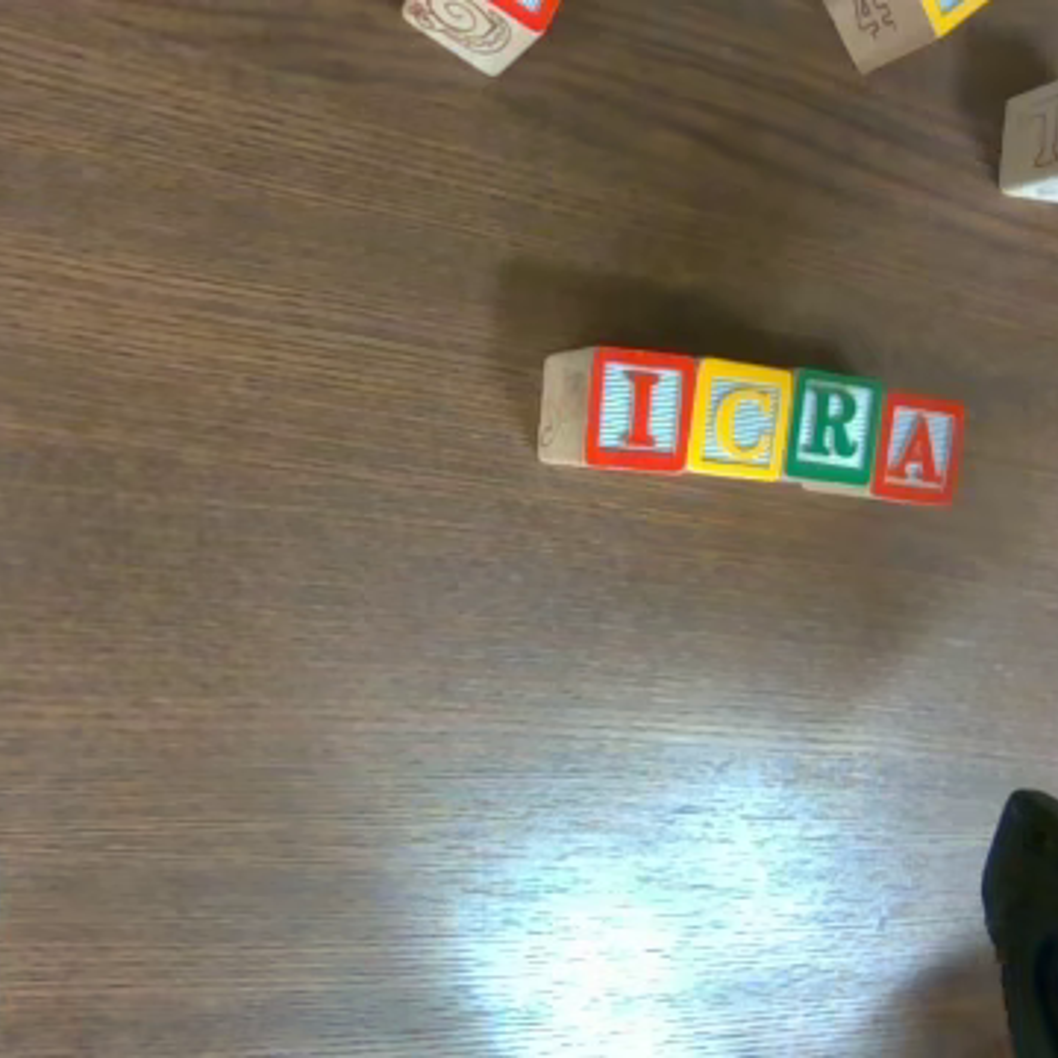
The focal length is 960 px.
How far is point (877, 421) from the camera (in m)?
0.266
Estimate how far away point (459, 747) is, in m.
0.270
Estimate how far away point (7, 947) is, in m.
0.091
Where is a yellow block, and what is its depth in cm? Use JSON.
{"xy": [742, 395], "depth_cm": 25.2}
